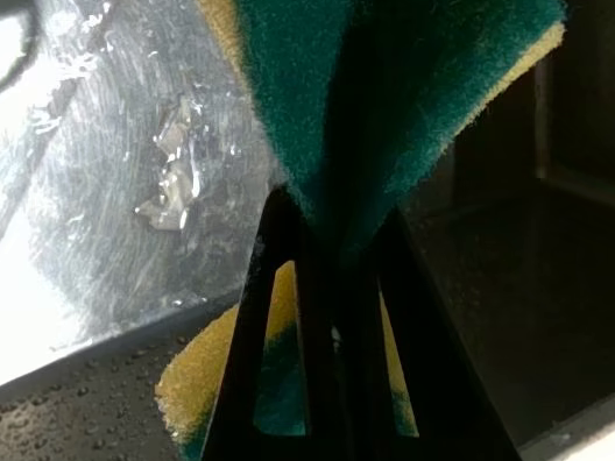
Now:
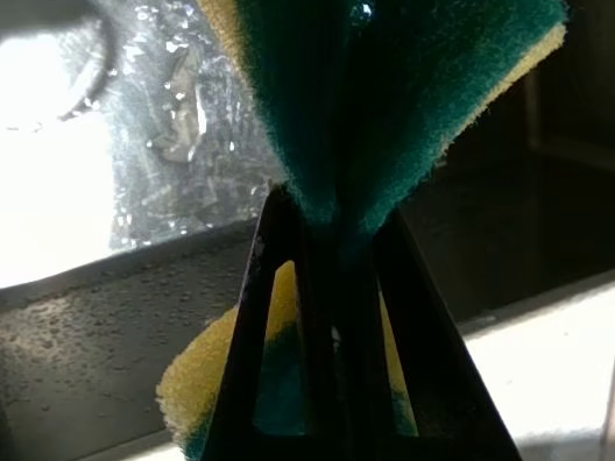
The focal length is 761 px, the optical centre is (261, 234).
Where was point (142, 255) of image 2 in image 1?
[131, 339]
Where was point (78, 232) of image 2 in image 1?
[55, 320]
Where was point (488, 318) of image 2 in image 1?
[566, 439]
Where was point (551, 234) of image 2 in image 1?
[597, 307]
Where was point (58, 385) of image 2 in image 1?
out of view
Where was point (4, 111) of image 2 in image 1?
out of view
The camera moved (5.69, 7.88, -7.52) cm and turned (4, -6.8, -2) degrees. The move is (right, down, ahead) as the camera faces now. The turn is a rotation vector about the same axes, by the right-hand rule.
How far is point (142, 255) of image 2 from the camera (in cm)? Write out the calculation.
In image 1: (131, 339)
Lens distortion: small
Without the rotation = (131, 339) rotated by (-4, 6.8, 2) degrees = (217, 389)
Parallax in y = 389 - 255 = 134 px
Pixels from centre = 389 - 234 = 155 px
Depth = (focal length · move down - pixels from centre · move ahead) / parallax = (761 · 7.88 - 155 · (-7.52)) / 134 = (5996.68 - (-1165.6)) / 134 = 7162.28 / 134 = 53.4 cm
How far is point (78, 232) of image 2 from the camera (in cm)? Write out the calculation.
In image 1: (55, 320)
Lens distortion: small
Without the rotation = (55, 320) rotated by (-4, 6.8, 2) degrees = (144, 366)
Parallax in y = 366 - 232 = 134 px
Pixels from centre = 366 - 234 = 132 px
Depth = (focal length · move down - pixels from centre · move ahead) / parallax = (761 · 7.88 - 132 · (-7.52)) / 134 = (5996.68 - (-992.64)) / 134 = 6989.32 / 134 = 52.2 cm
